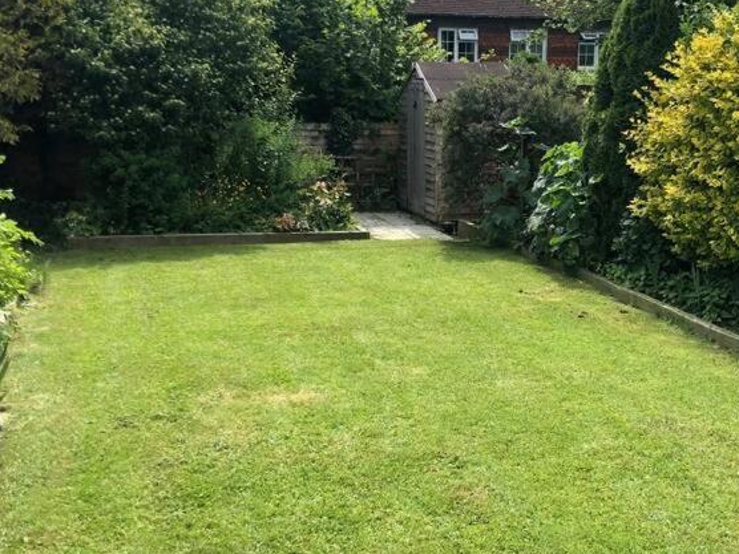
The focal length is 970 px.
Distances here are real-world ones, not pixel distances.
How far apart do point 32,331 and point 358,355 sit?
9.72ft

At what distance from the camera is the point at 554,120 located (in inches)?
523

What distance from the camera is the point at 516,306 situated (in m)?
9.52

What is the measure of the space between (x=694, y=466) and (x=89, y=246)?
9791mm

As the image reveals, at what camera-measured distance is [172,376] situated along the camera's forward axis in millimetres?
7075

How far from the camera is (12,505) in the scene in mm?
4960

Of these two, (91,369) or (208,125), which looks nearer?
(91,369)

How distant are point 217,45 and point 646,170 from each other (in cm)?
707

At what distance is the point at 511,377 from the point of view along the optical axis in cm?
701

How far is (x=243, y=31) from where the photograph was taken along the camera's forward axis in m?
14.3

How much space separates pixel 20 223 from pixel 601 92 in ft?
27.1

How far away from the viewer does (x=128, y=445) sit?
5.71 m

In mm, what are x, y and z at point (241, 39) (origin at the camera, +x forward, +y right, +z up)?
(14262, -1841, 3433)

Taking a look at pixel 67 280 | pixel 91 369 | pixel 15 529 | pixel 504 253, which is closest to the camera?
pixel 15 529

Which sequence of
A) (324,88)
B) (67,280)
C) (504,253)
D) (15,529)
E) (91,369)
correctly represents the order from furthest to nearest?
1. (324,88)
2. (504,253)
3. (67,280)
4. (91,369)
5. (15,529)

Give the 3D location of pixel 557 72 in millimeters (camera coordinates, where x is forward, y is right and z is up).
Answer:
(13838, 2697, 2926)

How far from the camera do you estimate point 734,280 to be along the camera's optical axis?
345 inches

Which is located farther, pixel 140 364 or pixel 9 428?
pixel 140 364

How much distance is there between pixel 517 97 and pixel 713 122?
515 cm

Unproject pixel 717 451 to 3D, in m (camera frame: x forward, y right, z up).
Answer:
(5.56, 2.04, -1.02)

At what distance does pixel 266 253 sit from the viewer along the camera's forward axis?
1285 cm

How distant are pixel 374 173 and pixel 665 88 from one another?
905 cm
